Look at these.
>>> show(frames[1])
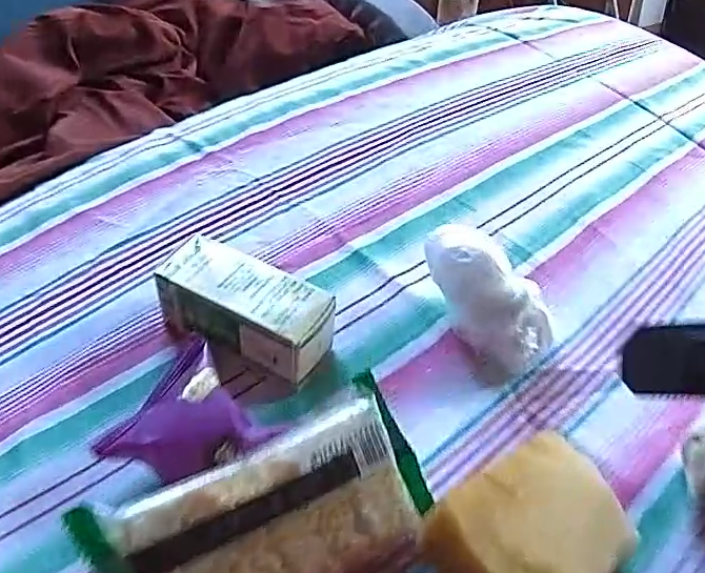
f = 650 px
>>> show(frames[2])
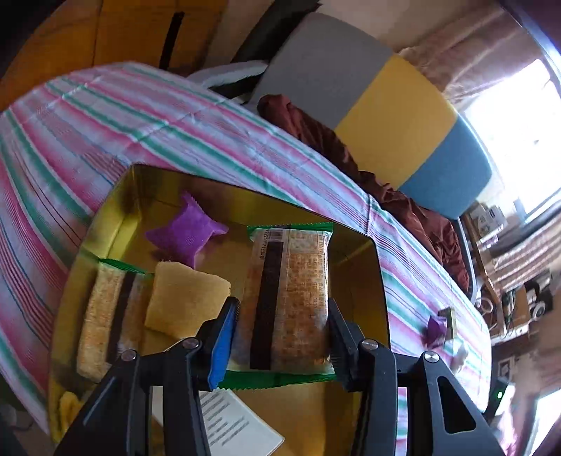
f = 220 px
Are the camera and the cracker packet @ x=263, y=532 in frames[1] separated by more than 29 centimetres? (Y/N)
N
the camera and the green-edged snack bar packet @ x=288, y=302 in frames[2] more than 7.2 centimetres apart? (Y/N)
Y
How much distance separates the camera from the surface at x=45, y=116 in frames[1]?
The depth is 43.9 centimetres.
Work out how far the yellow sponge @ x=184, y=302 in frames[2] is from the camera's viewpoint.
Estimated at 14.0 centimetres.
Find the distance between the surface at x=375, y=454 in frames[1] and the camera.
20.1 centimetres or so.
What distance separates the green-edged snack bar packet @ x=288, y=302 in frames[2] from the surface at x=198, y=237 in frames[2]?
~10.6 centimetres
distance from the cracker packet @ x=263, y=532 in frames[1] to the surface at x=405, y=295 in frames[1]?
~14.9 centimetres
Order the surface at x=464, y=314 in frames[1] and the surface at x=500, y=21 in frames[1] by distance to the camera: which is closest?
Pretty sure it's the surface at x=464, y=314 in frames[1].
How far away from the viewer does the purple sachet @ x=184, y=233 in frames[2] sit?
16.7 centimetres from the camera.
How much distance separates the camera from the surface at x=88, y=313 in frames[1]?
About 27.7 centimetres from the camera.
